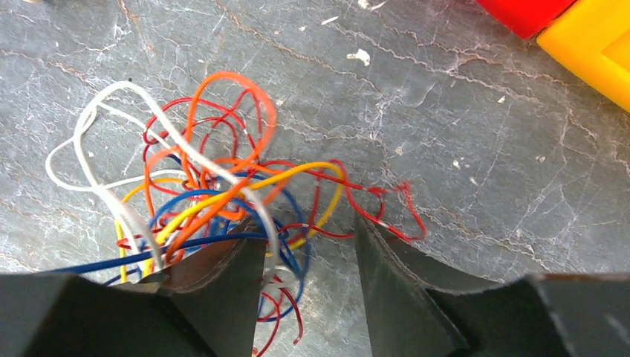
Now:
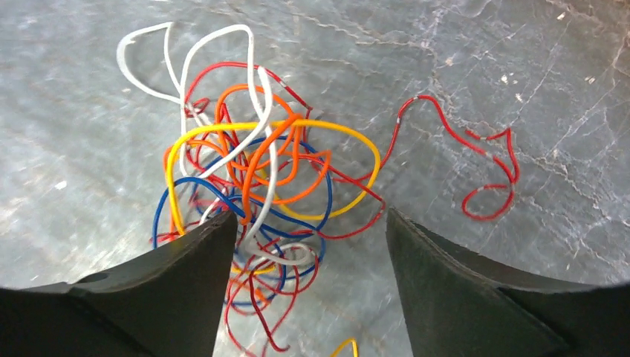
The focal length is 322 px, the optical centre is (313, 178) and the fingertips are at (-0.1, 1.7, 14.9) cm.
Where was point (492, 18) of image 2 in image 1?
[435, 106]
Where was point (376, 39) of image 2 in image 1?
[324, 134]
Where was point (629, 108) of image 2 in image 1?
[584, 184]
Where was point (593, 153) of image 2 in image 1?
[557, 230]
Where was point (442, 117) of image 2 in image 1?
[399, 206]
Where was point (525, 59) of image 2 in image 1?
[474, 143]
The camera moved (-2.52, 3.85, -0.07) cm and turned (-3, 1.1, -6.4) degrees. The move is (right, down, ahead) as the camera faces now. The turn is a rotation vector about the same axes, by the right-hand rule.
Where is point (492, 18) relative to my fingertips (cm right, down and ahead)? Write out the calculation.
Match in image 1: (435, 106)
Lens distortion: small
Corrected for the turn = (435, 106) rotated by (3, -1.1, 6.4) degrees = (438, 103)
Disparity in y = 103 - 18 = 85 px
Pixels from centre = 103 - 178 = -75 px
Depth = (focal length * move down - pixels from centre * move ahead) / disparity = (322 * 3.85 - (-75) * (-0.07)) / 85 = (1239.7 - 5.25) / 85 = 1234.45 / 85 = 14.5 cm
Right of the camera ~ 8.2 cm
Down from the camera ~ -7.3 cm
From the fingertips = (right, down, depth) - fingertips = (8.2, -7.3, 14.5) - (-0.1, 1.7, 14.9) = (8.3, -9.0, -0.4) cm
Between the fingers? no
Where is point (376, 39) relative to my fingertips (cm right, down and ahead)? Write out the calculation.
Match in image 1: (324, 134)
Lens distortion: small
Corrected for the turn = (324, 134) rotated by (3, -1.1, 6.4) degrees = (324, 118)
Disparity in y = 118 - 39 = 79 px
Pixels from centre = 118 - 178 = -60 px
Depth = (focal length * move down - pixels from centre * move ahead) / disparity = (322 * 3.85 - (-60) * (-0.07)) / 79 = (1239.7 - 4.2) / 79 = 1235.5 / 79 = 15.6 cm
Right of the camera = (x - centre x) * depth / focal length = (376 - 313) * 15.6 / 322 = 3.1 cm
Down from the camera = (y - centre y) * depth / focal length = (39 - 178) * 15.6 / 322 = -6.7 cm
From the fingertips = (right, down, depth) - fingertips = (3.1, -6.7, 15.6) - (-0.1, 1.7, 14.9) = (3.2, -8.4, 0.7) cm
Between the fingers? no
